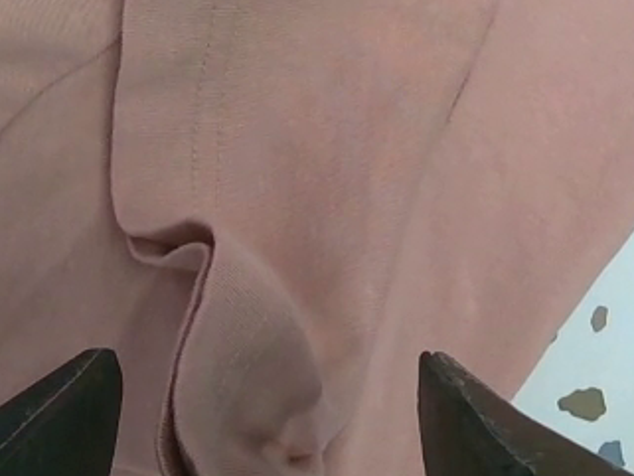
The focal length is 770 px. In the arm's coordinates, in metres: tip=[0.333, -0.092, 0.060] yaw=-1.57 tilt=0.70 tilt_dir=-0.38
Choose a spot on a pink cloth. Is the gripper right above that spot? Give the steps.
Pink cloth: at (281, 109)
Where the gripper would land: (256, 352)
Gap right in the image ≈ 0.016 m
Gap up in the image ≈ 0.047 m
Image right, in the arm's axes = (cos(yaw), sin(yaw)) = (cos(-1.57), sin(-1.57)) = (0.001, -1.000)
Image up, in the arm's axes = (-sin(yaw), cos(yaw)) = (1.000, 0.001)
Move = gap right · image right + gap up · image up = 0.016 · (0.001, -1.000) + 0.047 · (1.000, 0.001) = (0.047, -0.016) m
Target = tip + move = (0.333, -0.092) + (0.047, -0.016) = (0.380, -0.108) m
Length of the move = √(0.047² + (-0.016)²) = 0.050 m
Lined up (within 0.02 m)? 0.050 ≥ 0.02, so no
